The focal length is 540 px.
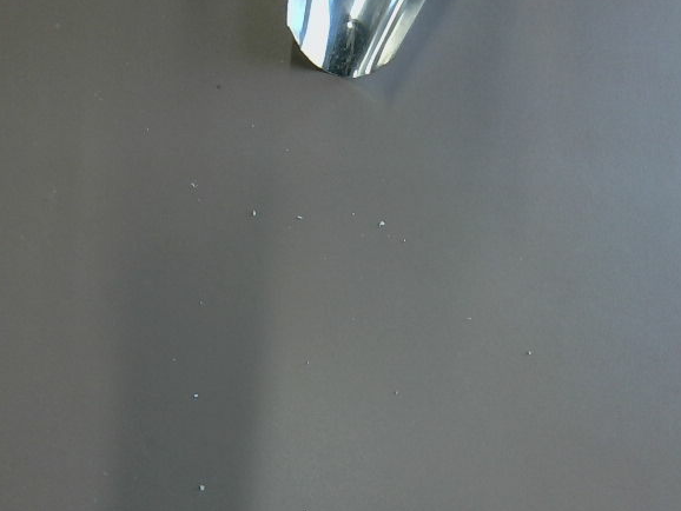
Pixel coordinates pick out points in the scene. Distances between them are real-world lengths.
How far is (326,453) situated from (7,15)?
0.347 m

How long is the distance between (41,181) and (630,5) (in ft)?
1.276

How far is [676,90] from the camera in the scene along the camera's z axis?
1.120ft

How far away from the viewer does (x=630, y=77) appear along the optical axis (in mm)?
342

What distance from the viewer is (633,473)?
34.3 cm

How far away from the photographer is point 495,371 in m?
0.343

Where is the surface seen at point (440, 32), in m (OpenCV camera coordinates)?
(0.063, -0.141, 0.342)

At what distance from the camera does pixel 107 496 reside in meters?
0.345

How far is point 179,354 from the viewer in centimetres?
34.5

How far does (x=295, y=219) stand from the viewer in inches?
13.54

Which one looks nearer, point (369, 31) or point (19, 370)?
point (369, 31)

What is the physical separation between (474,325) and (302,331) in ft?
0.354

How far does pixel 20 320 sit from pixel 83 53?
0.176 m

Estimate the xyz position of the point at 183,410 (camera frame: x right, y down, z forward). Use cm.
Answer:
(-10.0, 9.8, 34.5)

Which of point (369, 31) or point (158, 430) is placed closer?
point (369, 31)

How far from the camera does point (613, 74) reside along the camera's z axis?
34.2 centimetres

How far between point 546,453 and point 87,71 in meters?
0.378

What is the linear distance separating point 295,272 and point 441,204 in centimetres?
10.2

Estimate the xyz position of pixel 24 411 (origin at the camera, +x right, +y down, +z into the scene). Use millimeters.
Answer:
(-202, 100, 345)

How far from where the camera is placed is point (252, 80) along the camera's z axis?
344 millimetres
